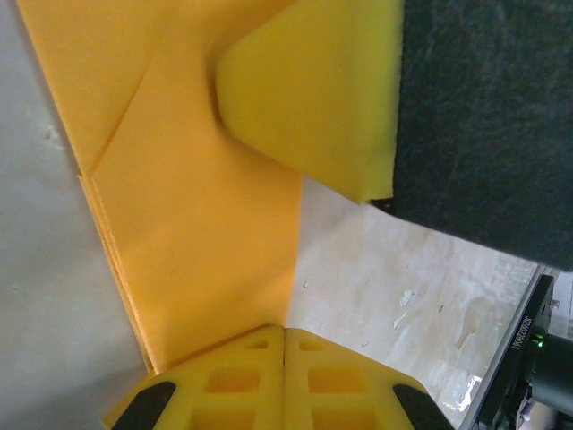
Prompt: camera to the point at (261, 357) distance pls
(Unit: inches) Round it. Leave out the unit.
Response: 3

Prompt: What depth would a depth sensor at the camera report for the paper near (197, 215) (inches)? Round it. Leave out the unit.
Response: 3

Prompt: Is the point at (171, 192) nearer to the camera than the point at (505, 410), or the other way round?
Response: point at (171, 192)

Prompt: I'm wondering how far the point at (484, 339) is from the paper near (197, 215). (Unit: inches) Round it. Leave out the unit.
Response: 10

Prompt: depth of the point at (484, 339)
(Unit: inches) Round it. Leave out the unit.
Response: 10

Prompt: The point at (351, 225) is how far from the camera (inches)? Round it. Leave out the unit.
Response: 4

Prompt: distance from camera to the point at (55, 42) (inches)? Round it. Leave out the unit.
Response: 2

